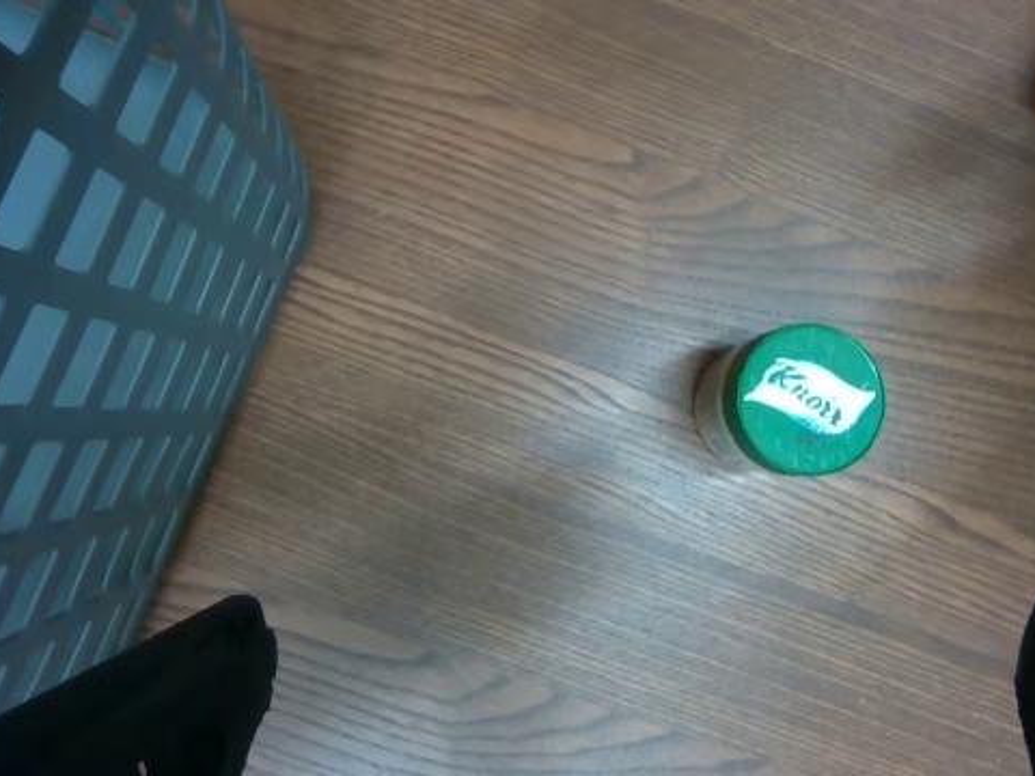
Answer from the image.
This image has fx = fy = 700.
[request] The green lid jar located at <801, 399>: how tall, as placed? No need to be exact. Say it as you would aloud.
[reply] Nine centimetres
